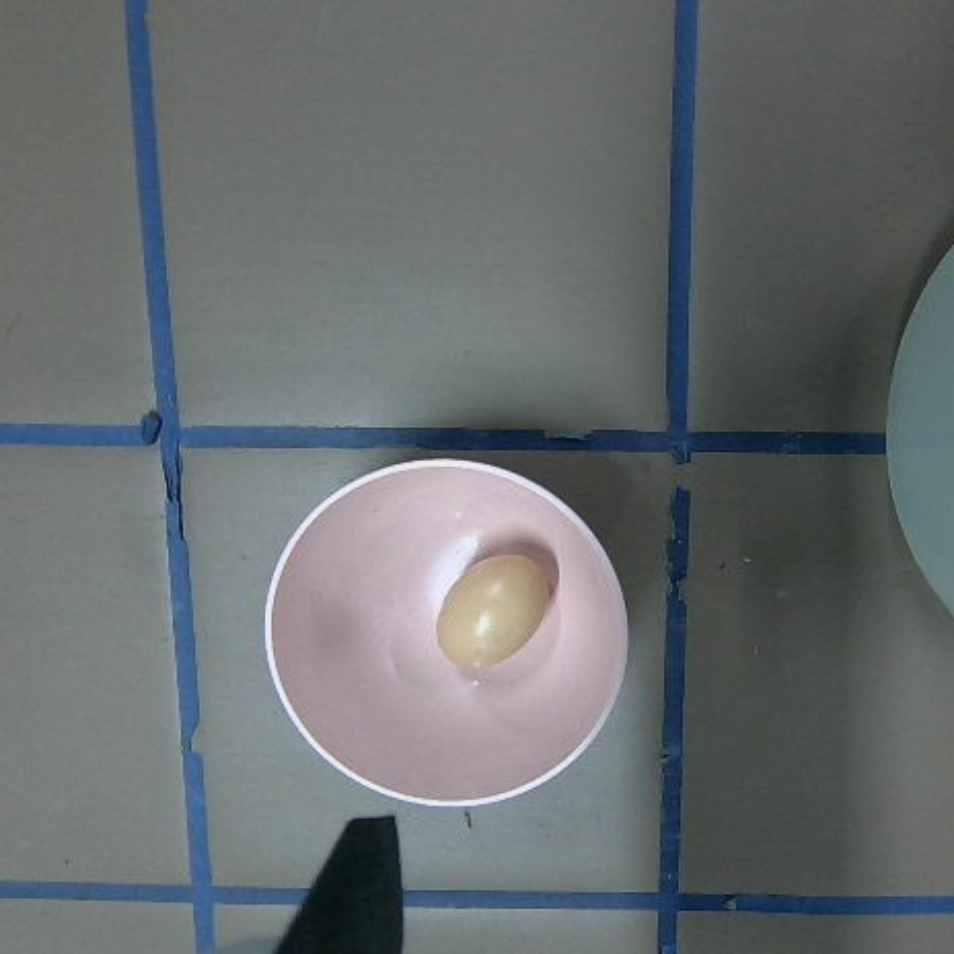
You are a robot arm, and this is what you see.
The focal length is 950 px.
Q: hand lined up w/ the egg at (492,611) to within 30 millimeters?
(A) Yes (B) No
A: (B)
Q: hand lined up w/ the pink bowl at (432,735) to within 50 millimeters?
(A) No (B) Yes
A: (A)
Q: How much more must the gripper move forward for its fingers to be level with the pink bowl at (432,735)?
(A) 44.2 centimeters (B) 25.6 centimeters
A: (B)
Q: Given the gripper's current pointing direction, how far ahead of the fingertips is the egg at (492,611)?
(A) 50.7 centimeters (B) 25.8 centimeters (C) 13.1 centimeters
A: (B)
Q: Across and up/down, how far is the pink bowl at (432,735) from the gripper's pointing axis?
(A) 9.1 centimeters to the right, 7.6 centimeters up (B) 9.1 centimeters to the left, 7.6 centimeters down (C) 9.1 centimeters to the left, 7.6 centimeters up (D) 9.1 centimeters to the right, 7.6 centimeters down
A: (B)
